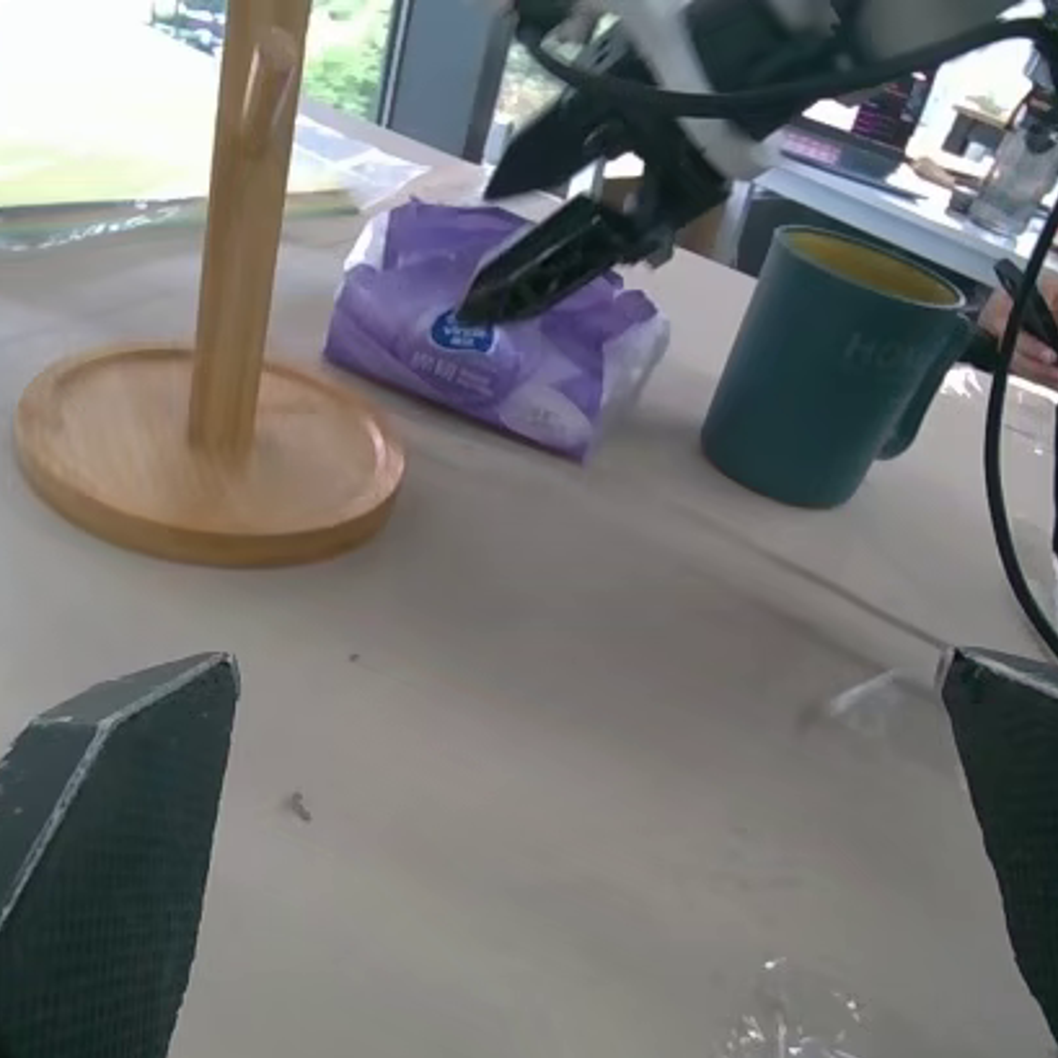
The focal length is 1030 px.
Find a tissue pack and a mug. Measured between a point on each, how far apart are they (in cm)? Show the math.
Tissue pack: at (487, 340), depth ≈ 38.4 cm
Mug: at (829, 363), depth ≈ 38.4 cm
Gap across the image ≈ 12.9 cm
Depth gap = 38.4 − 38.4 = 0.0 cm
Straight-line distance = √(gap across the image² + depth gap²) = √(12.9² + 0.0²) = 12.9 cm
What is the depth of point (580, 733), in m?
0.27
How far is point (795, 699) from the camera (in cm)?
31.2
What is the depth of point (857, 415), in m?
0.40
